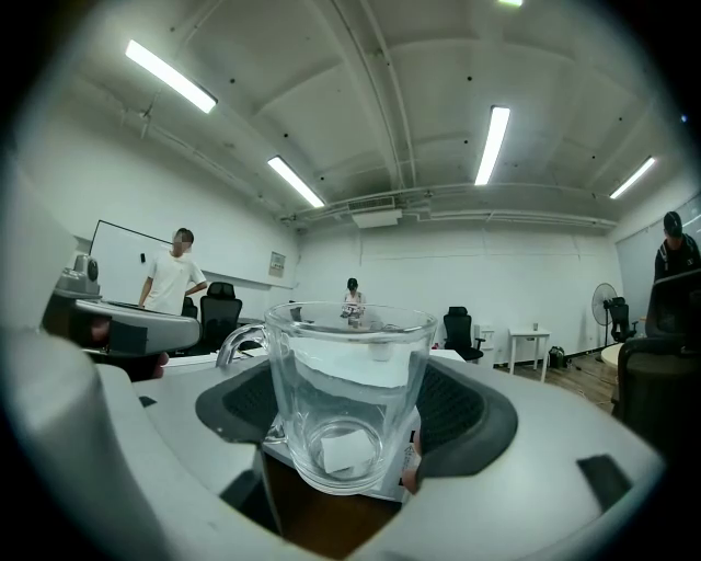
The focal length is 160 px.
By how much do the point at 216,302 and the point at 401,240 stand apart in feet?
11.242

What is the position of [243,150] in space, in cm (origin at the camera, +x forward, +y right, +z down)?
(201.4, -173.7, -205.4)

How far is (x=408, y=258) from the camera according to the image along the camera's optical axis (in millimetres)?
3323

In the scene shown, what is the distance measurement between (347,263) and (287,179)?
220.9 centimetres

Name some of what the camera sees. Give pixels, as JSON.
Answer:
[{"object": "clear glass cup", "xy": [347, 362]}]

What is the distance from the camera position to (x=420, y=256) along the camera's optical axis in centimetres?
322.9

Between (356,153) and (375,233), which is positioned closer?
(356,153)

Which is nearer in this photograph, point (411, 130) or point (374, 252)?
point (411, 130)

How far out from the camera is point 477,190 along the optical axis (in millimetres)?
2696

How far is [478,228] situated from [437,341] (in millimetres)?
2411

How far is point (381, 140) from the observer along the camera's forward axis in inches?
78.91

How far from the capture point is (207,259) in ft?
7.470

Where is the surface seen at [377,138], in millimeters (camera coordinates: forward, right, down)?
(1978, 382, -2014)

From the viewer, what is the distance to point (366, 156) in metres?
2.434

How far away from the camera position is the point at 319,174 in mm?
2846

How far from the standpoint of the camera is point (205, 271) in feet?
7.397

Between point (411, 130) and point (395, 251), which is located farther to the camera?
point (395, 251)

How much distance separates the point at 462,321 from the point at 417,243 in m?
1.754
